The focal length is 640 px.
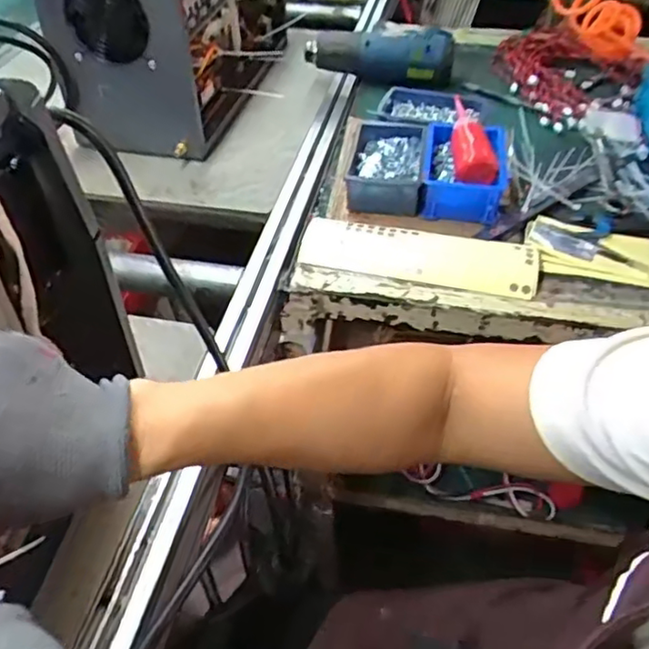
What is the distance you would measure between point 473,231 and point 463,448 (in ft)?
1.446

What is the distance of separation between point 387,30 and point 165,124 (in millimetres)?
576

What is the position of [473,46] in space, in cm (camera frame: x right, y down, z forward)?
(28.1, -52.4, 121.7)

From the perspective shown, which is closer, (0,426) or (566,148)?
(0,426)

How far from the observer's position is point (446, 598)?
2.001ft

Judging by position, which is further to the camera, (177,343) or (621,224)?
(621,224)

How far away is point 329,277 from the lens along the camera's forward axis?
0.717 m

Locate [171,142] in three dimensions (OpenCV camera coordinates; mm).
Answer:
(-223, -266, 940)

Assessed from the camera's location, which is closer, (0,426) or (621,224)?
(0,426)

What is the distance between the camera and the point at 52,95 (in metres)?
0.908

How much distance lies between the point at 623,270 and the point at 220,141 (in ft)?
1.918

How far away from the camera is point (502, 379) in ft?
1.238

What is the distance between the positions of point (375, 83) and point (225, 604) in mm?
997

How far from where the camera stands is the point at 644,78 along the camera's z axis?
101.6 centimetres

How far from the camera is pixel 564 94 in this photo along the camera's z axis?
1.036 meters

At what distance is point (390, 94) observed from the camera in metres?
0.934

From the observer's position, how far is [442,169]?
83.7 centimetres

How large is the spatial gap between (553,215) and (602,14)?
40.1cm

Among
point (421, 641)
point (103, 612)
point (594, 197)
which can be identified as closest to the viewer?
point (103, 612)

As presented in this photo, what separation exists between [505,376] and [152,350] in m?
0.394

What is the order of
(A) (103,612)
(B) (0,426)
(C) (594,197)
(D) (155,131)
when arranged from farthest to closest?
1. (D) (155,131)
2. (C) (594,197)
3. (A) (103,612)
4. (B) (0,426)

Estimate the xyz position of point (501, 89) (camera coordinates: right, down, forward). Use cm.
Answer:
(28.9, -38.4, 105.4)

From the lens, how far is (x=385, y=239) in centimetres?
75.0
